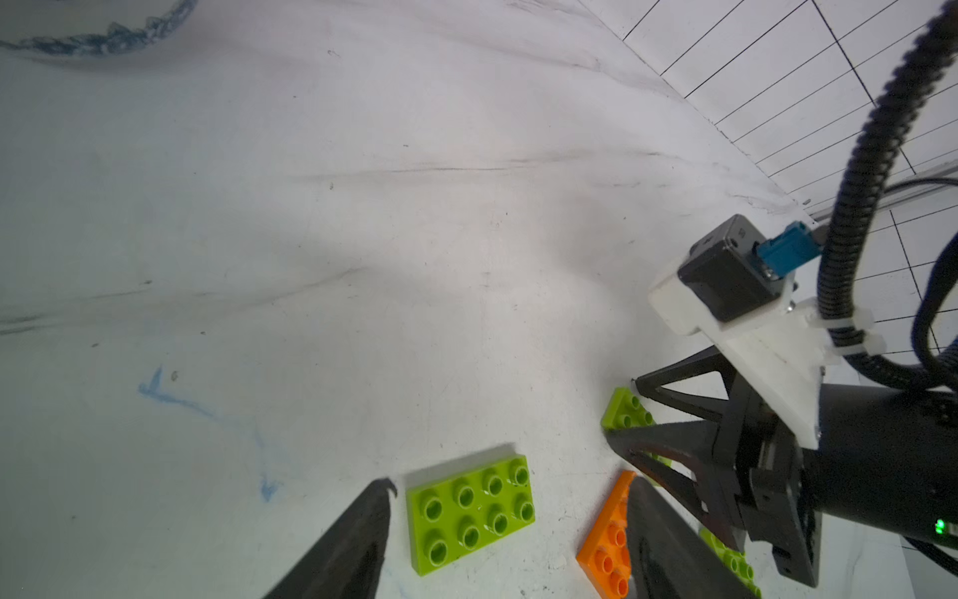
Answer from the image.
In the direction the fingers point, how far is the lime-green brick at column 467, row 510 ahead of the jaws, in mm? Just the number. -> 38
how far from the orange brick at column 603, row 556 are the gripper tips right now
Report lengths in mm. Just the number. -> 145
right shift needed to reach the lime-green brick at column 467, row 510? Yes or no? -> no
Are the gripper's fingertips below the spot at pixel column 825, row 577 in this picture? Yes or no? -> no
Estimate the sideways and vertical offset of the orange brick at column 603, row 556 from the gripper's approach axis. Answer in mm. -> right by 65 and down by 121
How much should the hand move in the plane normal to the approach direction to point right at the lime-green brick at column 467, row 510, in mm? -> left by 11 and down by 67
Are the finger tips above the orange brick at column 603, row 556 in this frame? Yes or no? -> yes
